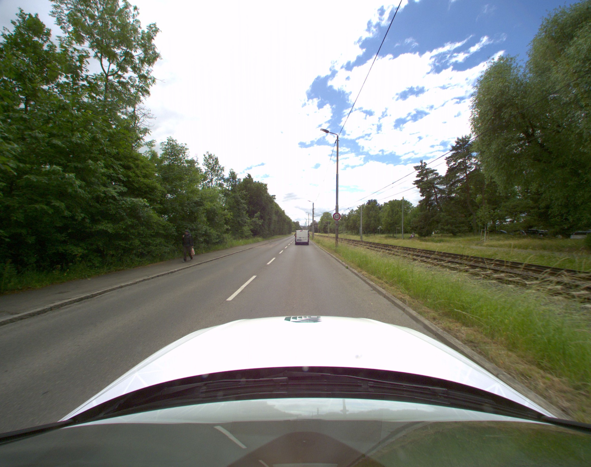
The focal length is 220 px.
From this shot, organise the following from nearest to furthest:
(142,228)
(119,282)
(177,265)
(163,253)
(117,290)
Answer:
(117,290)
(119,282)
(142,228)
(177,265)
(163,253)

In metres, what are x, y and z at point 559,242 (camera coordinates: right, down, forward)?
(21.30, 0.87, 18.16)

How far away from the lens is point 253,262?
39.3 feet

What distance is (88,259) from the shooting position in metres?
7.93

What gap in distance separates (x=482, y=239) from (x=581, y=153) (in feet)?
46.1

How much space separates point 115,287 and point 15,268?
226 centimetres

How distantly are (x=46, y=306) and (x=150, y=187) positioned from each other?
719cm

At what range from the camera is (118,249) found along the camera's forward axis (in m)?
8.89

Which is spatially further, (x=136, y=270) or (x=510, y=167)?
(x=510, y=167)

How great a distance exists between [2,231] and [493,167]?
28.5 metres

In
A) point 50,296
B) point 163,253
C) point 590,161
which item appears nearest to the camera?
point 50,296

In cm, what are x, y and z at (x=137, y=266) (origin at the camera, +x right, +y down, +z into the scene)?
(-714, 149, 973)

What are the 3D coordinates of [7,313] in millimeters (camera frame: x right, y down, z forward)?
(-5591, 1538, 4226)

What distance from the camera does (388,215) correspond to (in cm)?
5395

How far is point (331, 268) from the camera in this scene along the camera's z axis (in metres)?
9.58

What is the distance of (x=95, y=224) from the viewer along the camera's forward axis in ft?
27.0

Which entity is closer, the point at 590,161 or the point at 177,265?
the point at 177,265

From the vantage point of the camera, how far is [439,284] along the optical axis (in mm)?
3968

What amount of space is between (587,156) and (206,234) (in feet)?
90.3

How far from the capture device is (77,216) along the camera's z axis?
22.1 feet

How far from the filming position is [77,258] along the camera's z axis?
25.7ft

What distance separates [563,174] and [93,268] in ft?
92.1

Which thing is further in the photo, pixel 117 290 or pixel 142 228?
pixel 142 228
